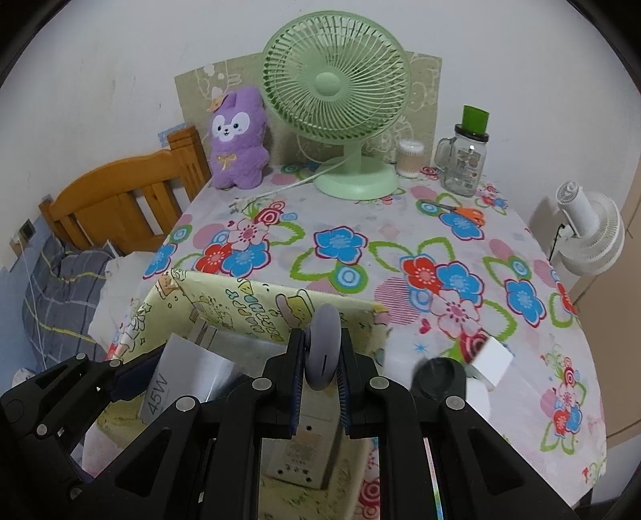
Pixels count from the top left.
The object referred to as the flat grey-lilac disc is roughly 3.6 centimeters long.
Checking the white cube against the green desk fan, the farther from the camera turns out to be the green desk fan.
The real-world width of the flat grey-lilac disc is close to 1.2 centimeters.
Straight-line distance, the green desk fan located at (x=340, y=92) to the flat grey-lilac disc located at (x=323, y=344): 30.7 centimeters.
